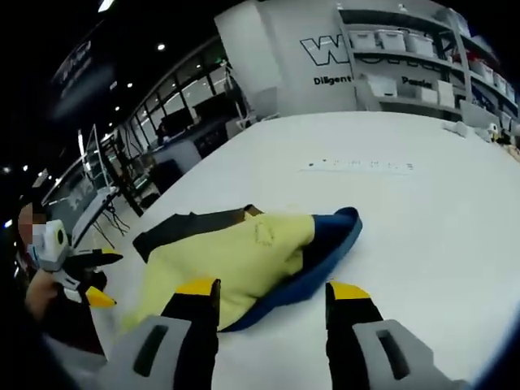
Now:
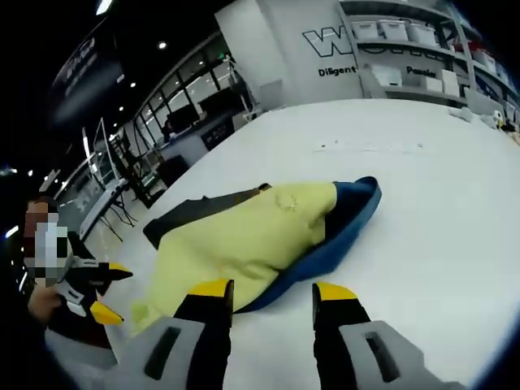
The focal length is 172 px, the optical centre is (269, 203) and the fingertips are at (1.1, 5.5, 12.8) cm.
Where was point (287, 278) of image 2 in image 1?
[264, 305]
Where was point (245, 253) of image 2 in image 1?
[225, 279]
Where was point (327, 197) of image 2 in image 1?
[304, 231]
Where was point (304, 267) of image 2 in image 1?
[280, 296]
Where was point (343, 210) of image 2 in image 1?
[321, 242]
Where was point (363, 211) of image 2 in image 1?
[341, 244]
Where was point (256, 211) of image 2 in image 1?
[239, 240]
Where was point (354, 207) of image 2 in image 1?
[333, 240]
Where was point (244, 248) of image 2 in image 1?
[225, 275]
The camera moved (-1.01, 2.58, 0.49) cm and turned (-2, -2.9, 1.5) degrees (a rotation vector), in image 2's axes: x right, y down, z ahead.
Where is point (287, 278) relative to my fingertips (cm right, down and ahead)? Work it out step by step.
In image 1: (264, 305)
Lens distortion: too large to triangulate
Depth by eye ≈ 13.5 cm
Right of the camera ≈ 1.5 cm
Down from the camera ≈ 6.3 cm
Offset = (right, down, depth) - fingertips = (1.5, 6.3, 13.5) - (1.1, 5.5, 12.8) = (0.4, 0.8, 0.7) cm
If I closed now, would that point be between the fingertips? maybe
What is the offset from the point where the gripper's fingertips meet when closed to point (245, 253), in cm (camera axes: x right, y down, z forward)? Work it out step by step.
In image 1: (225, 279)
Lens distortion: too large to triangulate
Depth by eye ≈ 14.8 cm
Right of the camera = (x - centre x) · depth / focal length = (245 - 269) · 14.8 / 172 = -2.1 cm
Down from the camera = (y - centre y) · depth / focal length = (253 - 203) · 14.8 / 172 = 4.3 cm
Offset = (right, down, depth) - fingertips = (-2.1, 4.3, 14.8) - (1.1, 5.5, 12.8) = (-3.2, -1.2, 2.0) cm
If I closed now, would that point be between the fingertips? no
